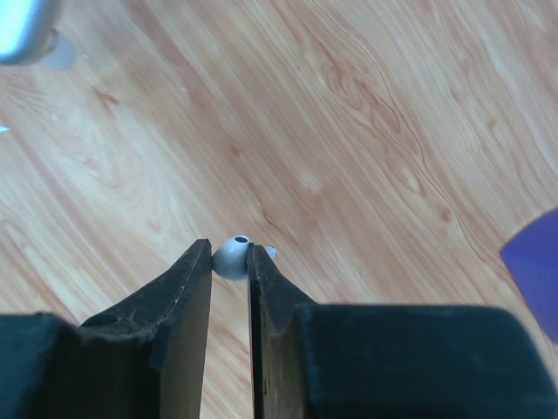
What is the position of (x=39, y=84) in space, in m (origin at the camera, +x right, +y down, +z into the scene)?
(-0.191, -0.100, 0.280)

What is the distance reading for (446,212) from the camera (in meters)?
0.325

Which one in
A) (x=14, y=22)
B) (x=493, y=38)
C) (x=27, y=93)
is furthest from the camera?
(x=493, y=38)

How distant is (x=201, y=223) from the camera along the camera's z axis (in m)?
0.303

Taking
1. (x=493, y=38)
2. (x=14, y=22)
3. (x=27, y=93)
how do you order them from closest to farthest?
(x=14, y=22) → (x=27, y=93) → (x=493, y=38)

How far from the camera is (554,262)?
0.288m

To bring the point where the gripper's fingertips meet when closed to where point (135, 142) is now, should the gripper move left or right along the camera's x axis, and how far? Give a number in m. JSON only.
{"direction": "left", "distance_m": 0.096}

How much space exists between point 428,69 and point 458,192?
0.103 m

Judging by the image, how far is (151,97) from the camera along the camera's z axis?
290 millimetres

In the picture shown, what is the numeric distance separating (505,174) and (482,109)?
57 mm

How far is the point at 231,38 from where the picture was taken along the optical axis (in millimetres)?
293

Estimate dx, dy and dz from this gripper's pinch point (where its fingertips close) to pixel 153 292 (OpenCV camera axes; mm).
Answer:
(-11, 4, -57)

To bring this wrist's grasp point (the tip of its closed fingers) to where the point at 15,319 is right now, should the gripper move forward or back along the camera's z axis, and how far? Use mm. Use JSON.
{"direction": "back", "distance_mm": 115}

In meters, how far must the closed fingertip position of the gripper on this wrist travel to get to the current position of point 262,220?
0.161

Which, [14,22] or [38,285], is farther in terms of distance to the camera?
[38,285]

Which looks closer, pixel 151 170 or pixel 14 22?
pixel 14 22

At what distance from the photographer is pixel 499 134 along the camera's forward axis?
1.062 ft

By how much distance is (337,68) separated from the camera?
12.00 inches

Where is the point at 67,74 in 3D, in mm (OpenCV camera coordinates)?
(-168, -107, 281)

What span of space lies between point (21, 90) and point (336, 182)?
0.265 metres

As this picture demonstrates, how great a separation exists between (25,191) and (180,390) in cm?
27.0

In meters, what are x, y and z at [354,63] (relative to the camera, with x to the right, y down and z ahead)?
(0.060, -0.117, 0.306)

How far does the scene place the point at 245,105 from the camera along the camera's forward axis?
299 mm

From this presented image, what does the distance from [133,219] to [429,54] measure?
0.274m

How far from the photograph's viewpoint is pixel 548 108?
0.326 meters

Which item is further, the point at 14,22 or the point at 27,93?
the point at 27,93
